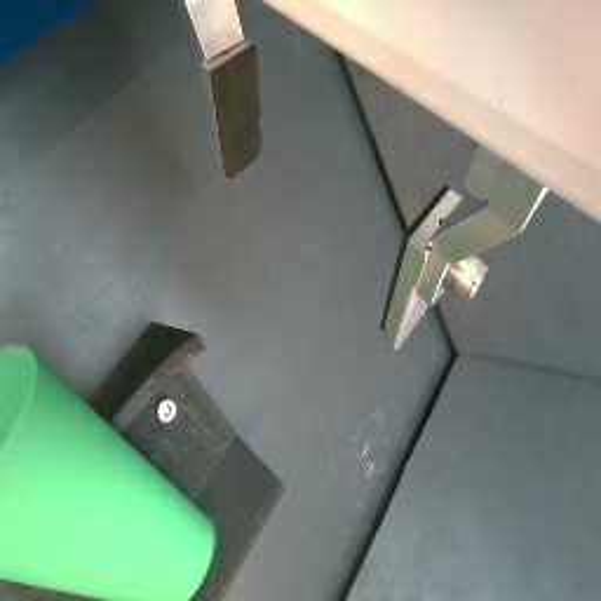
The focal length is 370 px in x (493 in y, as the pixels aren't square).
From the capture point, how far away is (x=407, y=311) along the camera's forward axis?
0.115 m

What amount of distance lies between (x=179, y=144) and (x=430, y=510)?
29.9 cm

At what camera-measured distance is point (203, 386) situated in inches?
9.20

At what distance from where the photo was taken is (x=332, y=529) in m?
0.297

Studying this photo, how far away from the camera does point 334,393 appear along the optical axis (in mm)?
296

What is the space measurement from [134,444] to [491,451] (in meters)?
0.310

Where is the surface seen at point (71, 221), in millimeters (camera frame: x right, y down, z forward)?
(-117, -31, 192)

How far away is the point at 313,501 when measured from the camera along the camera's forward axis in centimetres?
28.5

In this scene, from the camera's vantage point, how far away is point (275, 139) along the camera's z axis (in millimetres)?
263

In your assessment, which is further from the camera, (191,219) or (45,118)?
(191,219)

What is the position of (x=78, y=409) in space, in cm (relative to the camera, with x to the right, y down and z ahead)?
(-6.5, 2.5, 11.0)

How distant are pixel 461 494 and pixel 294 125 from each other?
0.278 metres

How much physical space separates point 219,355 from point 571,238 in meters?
0.312

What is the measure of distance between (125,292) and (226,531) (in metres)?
0.120

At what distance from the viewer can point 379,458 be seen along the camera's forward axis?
0.327 meters

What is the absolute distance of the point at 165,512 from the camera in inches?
6.20

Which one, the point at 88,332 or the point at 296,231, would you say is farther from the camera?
the point at 296,231

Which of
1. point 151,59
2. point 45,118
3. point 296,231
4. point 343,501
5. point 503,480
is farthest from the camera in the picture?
point 503,480

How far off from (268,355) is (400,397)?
148 mm

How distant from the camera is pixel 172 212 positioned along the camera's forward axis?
0.222m

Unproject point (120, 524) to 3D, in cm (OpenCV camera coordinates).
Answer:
(-6.1, 6.0, 12.9)

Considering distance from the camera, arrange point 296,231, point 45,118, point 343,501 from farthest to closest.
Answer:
point 343,501 > point 296,231 > point 45,118

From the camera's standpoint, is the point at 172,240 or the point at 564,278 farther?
the point at 564,278
